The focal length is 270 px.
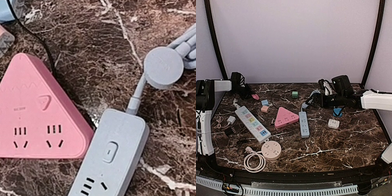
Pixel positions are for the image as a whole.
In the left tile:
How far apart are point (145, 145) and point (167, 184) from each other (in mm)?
43

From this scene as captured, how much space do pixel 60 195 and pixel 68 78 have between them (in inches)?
5.26

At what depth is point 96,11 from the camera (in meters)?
0.32

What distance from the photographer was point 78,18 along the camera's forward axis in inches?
13.06

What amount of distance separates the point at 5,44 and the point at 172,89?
23.8 centimetres

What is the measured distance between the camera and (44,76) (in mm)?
271

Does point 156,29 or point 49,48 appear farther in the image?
point 49,48

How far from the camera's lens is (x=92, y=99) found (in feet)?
0.95

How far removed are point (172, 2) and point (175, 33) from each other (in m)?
0.04

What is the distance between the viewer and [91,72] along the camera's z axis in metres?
0.30

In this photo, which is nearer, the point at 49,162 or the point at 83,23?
the point at 49,162

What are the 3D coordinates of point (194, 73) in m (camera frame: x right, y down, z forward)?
(0.096, -0.023, 0.253)

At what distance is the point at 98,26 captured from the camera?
316mm

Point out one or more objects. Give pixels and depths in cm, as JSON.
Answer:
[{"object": "blue socket strip", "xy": [100, 194], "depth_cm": 22.5}, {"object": "pink triangular socket", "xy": [30, 111], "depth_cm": 26.8}]

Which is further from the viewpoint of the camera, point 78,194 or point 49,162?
point 49,162

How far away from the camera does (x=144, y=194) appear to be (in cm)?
23.7

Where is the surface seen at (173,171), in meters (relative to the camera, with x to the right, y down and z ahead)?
(0.071, 0.066, 0.233)

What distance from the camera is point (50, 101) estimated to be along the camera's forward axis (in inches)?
10.27
